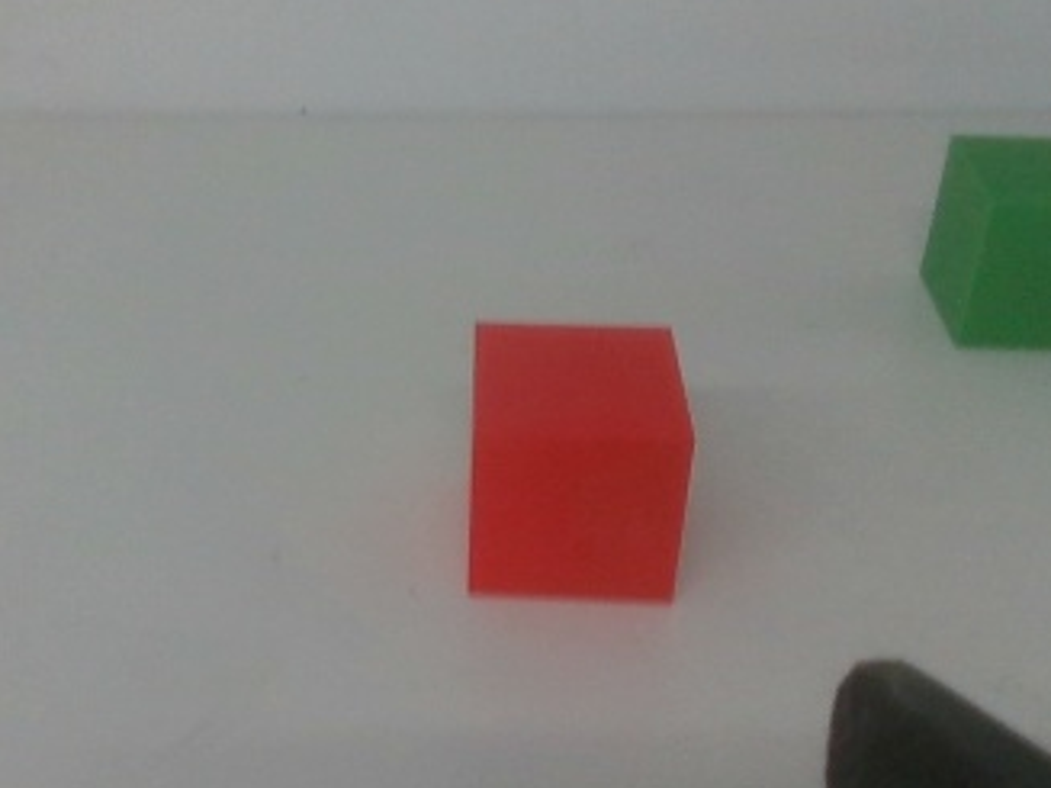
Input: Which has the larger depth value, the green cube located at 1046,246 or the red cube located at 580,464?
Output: green cube
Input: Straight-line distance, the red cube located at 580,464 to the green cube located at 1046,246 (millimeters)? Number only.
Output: 201
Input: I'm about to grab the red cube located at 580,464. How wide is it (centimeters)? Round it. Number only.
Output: 5
